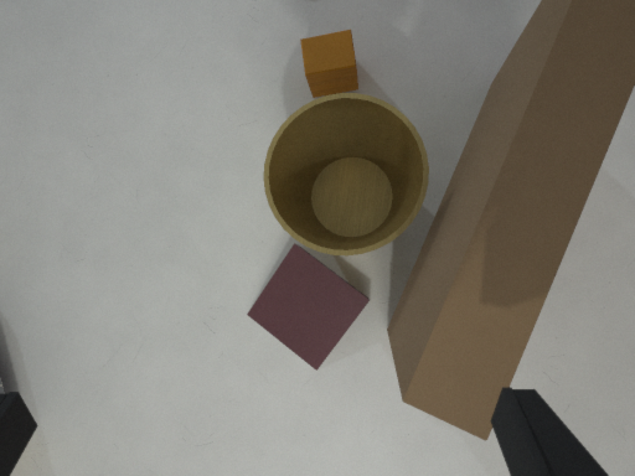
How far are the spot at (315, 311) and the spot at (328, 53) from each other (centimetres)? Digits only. 17.3
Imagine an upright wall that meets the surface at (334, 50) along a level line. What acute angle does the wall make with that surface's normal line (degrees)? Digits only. 0
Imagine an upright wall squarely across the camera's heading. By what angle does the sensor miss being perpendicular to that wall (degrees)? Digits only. 9
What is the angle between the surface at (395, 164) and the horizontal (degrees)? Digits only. 80
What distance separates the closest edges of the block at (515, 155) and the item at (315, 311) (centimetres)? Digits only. 1.9
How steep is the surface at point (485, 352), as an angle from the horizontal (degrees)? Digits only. 0
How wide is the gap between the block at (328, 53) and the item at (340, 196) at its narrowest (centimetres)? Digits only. 4.0
